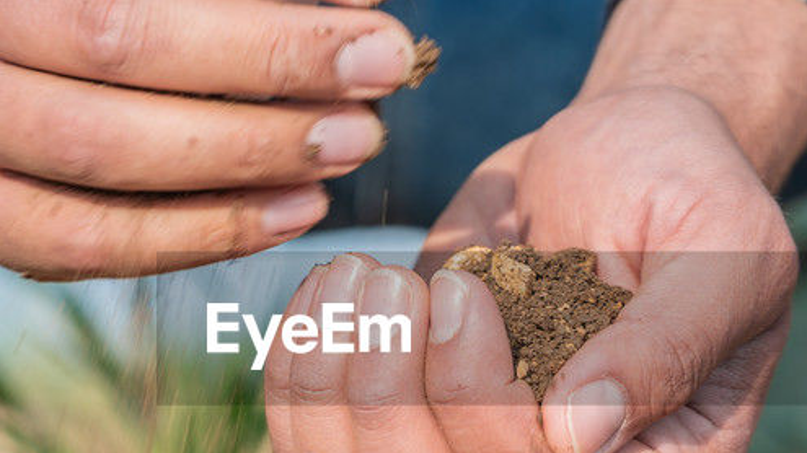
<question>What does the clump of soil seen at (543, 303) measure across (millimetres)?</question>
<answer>31 mm</answer>
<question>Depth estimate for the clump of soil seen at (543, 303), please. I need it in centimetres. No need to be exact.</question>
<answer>39 cm</answer>
